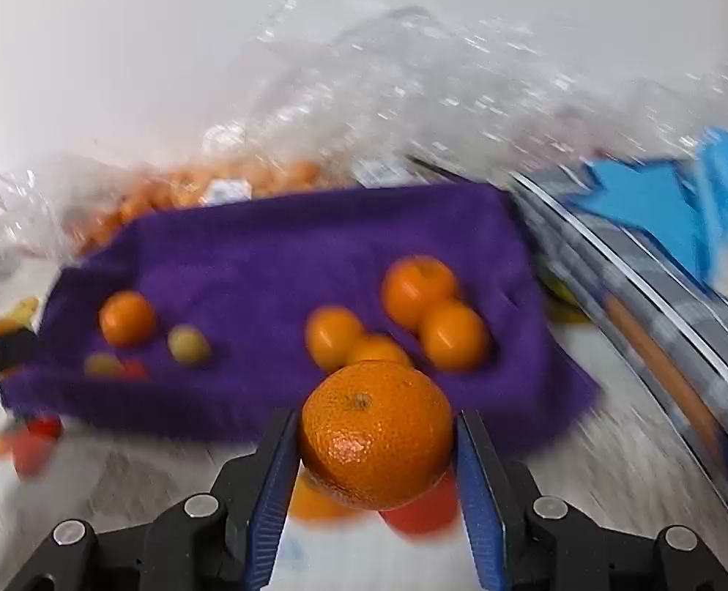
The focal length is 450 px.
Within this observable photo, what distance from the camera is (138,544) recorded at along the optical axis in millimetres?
68

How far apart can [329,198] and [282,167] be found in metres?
0.091

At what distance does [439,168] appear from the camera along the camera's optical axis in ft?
1.212

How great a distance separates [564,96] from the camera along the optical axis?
374mm

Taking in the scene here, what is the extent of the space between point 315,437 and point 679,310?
0.585 ft

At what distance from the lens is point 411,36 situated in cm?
39.7

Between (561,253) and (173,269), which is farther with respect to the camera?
(173,269)

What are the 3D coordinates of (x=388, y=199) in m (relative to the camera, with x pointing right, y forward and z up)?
(0.019, 0.350, 0.076)

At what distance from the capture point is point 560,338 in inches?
9.58

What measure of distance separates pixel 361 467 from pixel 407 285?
0.509 feet

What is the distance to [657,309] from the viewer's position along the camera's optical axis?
0.601 feet

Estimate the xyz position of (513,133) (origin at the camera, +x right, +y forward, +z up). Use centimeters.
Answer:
(13.9, 38.7, 15.2)

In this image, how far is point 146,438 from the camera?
22.9cm

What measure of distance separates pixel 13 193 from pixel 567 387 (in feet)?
1.531

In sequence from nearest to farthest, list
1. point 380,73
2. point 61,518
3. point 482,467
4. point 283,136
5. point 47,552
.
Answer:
point 47,552 → point 482,467 → point 61,518 → point 380,73 → point 283,136

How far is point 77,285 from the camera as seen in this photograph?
0.309 meters

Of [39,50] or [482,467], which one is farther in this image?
[39,50]

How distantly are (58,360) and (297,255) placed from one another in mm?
203

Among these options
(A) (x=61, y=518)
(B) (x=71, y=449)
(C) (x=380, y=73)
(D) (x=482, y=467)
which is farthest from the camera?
(C) (x=380, y=73)

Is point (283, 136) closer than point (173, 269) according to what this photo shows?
No

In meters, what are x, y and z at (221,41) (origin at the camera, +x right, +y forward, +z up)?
(-0.160, 0.427, 0.283)

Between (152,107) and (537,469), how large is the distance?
54.6 cm

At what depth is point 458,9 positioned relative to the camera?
1.264 ft
